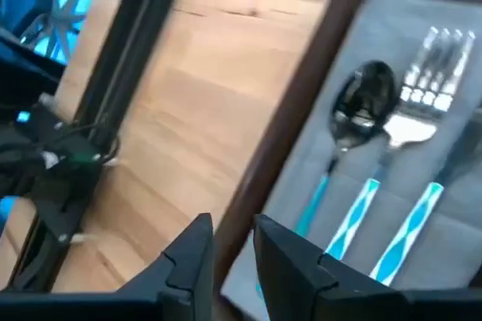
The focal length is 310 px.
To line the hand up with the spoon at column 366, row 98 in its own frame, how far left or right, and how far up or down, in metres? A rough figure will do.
Right: 0.09 m and up: 0.03 m.

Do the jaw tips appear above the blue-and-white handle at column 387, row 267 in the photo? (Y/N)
Y.

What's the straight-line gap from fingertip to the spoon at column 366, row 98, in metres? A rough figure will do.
0.14 m.

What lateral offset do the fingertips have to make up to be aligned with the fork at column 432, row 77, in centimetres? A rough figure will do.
Right: 12 cm.

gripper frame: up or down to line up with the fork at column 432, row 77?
Up.

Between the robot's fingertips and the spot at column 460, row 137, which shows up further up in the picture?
The spot at column 460, row 137.

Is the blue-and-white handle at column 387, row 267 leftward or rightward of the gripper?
Right.

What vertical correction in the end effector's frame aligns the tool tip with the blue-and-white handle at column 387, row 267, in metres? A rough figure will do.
Down: 0.06 m.

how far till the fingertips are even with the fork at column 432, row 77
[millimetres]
92 mm.

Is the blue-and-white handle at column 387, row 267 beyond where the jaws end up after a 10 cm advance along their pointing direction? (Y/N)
N.

